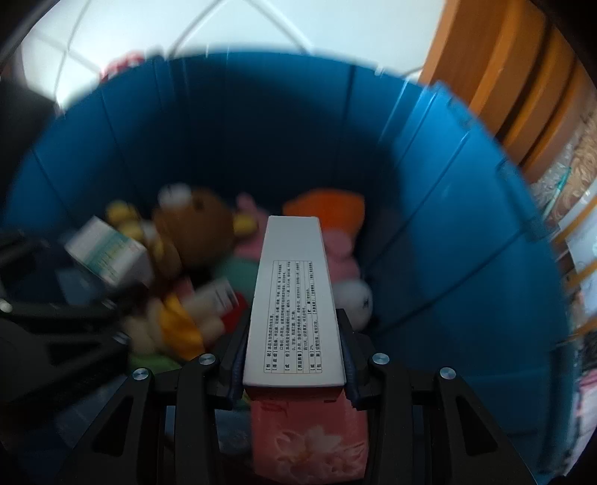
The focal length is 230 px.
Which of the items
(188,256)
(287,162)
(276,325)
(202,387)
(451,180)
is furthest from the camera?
(287,162)

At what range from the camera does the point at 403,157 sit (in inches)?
10.06

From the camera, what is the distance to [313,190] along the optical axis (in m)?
0.36

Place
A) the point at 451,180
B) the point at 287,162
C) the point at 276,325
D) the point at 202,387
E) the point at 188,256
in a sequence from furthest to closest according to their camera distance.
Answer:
the point at 287,162
the point at 188,256
the point at 451,180
the point at 276,325
the point at 202,387

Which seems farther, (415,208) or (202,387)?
(415,208)

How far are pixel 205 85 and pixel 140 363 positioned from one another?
1.143 ft

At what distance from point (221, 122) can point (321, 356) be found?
33.2 centimetres

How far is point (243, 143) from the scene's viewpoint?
0.31m

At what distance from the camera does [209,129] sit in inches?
11.78

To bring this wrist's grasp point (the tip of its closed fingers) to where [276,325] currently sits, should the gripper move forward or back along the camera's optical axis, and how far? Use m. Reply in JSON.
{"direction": "back", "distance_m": 0.030}

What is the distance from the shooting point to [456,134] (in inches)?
6.32

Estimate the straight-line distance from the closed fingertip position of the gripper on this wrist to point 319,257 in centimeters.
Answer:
3.6

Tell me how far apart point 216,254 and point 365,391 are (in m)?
0.24

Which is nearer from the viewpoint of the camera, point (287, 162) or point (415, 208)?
point (415, 208)

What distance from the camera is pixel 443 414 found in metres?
0.05

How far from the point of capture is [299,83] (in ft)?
0.76

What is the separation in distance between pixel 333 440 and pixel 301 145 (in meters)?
0.34

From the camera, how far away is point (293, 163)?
32.8 centimetres

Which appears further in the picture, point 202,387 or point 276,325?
point 276,325

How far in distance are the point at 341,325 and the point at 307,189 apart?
29.4cm

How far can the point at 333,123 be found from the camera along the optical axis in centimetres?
26.9

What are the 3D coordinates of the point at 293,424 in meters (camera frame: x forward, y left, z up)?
(0.126, 0.002, -0.120)

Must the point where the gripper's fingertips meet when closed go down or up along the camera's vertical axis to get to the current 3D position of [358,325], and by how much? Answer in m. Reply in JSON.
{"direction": "down", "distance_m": 0.050}

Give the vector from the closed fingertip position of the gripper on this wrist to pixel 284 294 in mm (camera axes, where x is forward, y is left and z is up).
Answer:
(-15, 7, 15)

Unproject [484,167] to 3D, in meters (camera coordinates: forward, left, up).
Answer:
(0.132, -0.155, 0.069)

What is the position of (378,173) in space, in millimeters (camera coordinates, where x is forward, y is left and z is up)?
(320, -126, 119)

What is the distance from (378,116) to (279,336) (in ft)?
0.95
